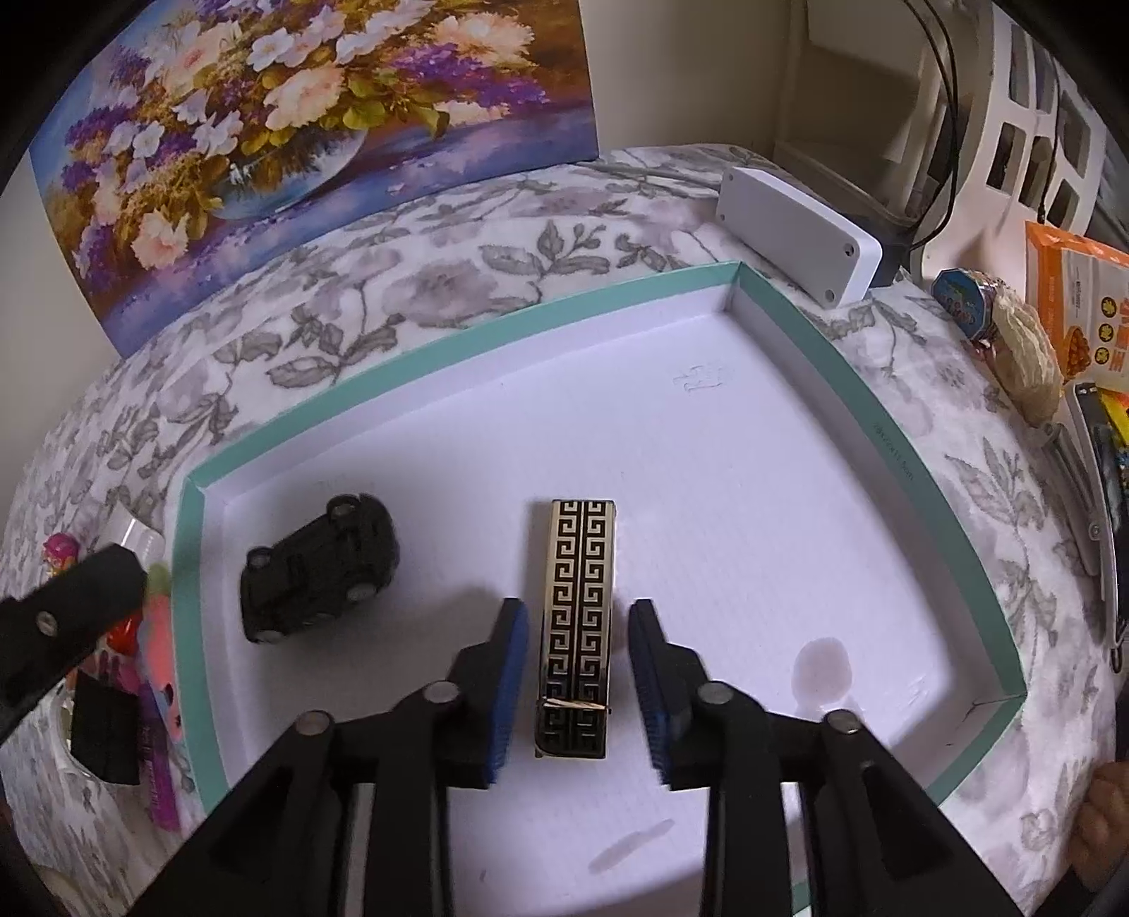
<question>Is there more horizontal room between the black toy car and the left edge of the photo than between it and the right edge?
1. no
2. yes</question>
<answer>1</answer>
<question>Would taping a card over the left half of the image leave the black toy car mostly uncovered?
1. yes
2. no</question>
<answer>2</answer>
